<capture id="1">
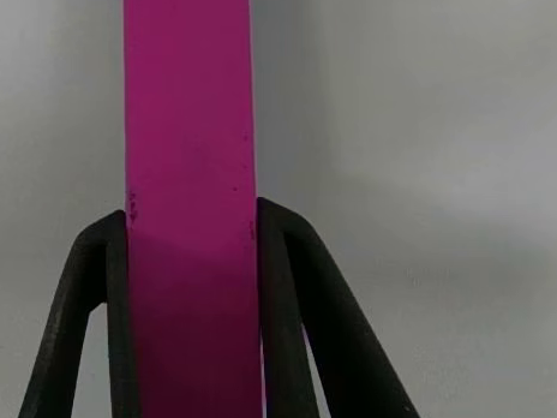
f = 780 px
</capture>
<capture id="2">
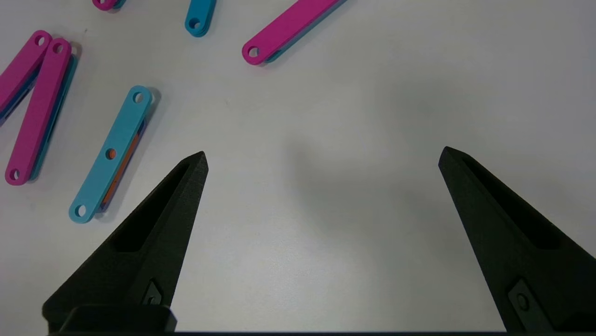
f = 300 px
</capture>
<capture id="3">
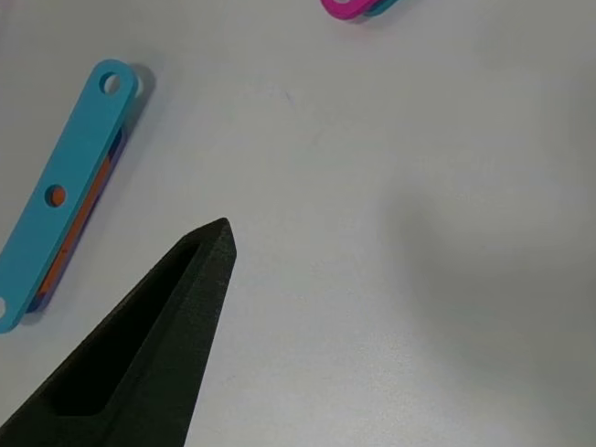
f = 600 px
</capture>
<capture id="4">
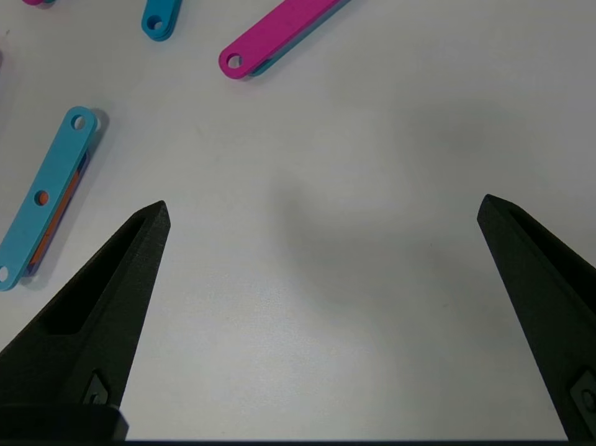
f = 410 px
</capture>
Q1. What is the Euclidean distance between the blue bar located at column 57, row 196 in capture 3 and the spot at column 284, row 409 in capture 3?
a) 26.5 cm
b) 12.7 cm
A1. b) 12.7 cm

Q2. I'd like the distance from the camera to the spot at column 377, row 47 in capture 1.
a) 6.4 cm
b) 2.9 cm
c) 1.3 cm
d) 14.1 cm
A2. d) 14.1 cm

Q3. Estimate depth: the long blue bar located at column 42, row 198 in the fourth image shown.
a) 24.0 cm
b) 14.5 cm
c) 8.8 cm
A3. a) 24.0 cm

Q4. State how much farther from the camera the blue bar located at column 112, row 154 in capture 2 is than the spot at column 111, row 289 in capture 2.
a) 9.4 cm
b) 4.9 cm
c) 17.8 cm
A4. c) 17.8 cm

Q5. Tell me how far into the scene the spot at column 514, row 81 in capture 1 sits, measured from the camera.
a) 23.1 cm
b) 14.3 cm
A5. b) 14.3 cm

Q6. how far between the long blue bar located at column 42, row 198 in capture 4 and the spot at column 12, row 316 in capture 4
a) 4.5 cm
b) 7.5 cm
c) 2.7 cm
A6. b) 7.5 cm

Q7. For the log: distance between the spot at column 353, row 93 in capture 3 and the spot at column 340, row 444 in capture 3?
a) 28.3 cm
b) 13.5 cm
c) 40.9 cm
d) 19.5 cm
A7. b) 13.5 cm

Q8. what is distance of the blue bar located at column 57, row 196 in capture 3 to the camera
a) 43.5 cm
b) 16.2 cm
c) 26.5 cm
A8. c) 26.5 cm

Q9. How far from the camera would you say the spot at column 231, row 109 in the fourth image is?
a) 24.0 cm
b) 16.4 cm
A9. a) 24.0 cm

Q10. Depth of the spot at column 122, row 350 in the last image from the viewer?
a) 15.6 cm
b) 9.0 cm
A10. b) 9.0 cm

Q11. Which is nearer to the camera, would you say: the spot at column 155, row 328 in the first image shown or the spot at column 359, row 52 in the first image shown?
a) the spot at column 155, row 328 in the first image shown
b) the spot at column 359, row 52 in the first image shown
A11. a) the spot at column 155, row 328 in the first image shown

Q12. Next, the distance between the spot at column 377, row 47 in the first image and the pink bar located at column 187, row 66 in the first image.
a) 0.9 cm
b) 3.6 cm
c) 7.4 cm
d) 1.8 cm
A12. b) 3.6 cm

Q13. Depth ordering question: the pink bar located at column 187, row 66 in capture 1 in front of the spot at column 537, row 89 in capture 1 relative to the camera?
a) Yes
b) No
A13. a) Yes

